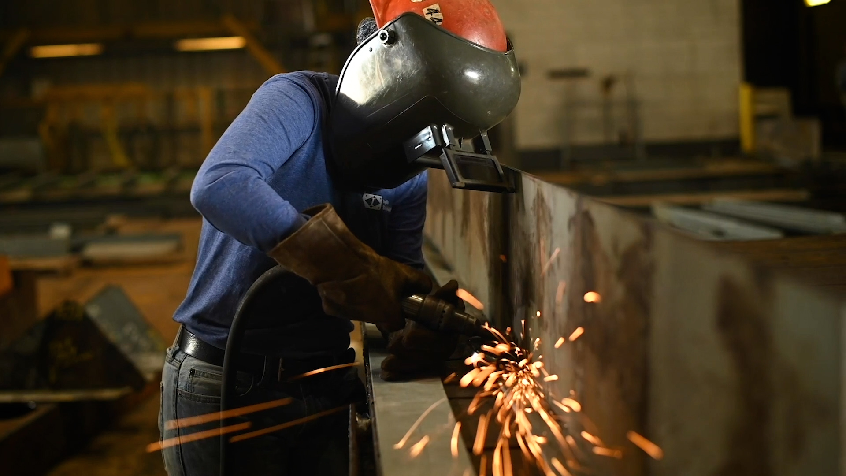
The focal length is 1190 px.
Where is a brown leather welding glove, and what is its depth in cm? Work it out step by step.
Pixel: (349, 271)
Edges: (292, 234), (402, 310)
Apparent span = √((402 - 292)² + (310 - 234)²) = 134 px
Physical span ≈ 21.2 cm
Distance from the camera = focal length × physical span / apparent span = 1190 × 21.2 / 134 = 188.3 cm
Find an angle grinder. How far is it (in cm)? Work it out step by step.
Pixel: (441, 316)
Edges: (402, 303), (488, 334)
Apparent span = √((488 - 402)² + (334 - 303)²) = 91 px
Physical span ≈ 14.9 cm
Distance from the camera = focal length × physical span / apparent span = 1190 × 14.9 / 91 = 194.8 cm
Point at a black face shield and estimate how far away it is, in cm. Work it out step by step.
Pixel: (420, 108)
Edges: (330, 136), (518, 77)
Apparent span = √((518 - 330)² + (136 - 77)²) = 197 px
Physical span ≈ 33.3 cm
Distance from the camera = focal length × physical span / apparent span = 1190 × 33.3 / 197 = 201.2 cm
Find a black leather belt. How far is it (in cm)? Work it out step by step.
Pixel: (256, 360)
Edges: (180, 348), (353, 360)
Apparent span = √((353 - 180)² + (360 - 348)²) = 173 px
Physical span ≈ 31.1 cm
Distance from the camera = focal length × physical span / apparent span = 1190 × 31.1 / 173 = 213.9 cm
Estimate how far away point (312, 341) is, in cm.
216.6
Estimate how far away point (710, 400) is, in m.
1.396
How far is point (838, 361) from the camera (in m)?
1.243
